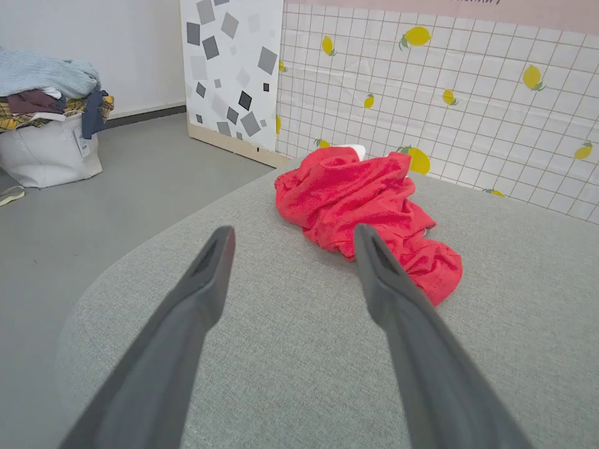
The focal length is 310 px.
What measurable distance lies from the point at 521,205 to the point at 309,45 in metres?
0.842

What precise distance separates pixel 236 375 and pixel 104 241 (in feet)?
2.744

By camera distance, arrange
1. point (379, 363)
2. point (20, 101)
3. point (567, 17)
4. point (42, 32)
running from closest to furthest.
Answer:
point (379, 363)
point (567, 17)
point (20, 101)
point (42, 32)

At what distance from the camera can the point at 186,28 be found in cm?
120.6

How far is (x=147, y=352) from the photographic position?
2.43 inches

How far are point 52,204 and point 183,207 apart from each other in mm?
447

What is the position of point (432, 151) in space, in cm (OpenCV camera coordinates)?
(40.9, -22.7, 95.7)

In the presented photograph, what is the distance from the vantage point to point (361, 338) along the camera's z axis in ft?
0.787

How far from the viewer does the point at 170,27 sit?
1539 mm

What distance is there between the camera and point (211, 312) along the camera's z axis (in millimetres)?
84

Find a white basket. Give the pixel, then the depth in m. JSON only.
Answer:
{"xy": [43, 152], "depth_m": 0.972}

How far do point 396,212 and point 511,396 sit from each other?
0.160 meters

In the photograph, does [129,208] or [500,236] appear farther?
[129,208]

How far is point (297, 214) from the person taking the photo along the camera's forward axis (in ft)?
1.098

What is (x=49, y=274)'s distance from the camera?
0.738 m

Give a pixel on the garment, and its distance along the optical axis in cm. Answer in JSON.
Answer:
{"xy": [365, 211], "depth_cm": 28.9}

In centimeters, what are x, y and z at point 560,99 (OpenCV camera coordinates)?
(64.0, -30.7, 74.8)

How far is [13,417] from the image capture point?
484 mm
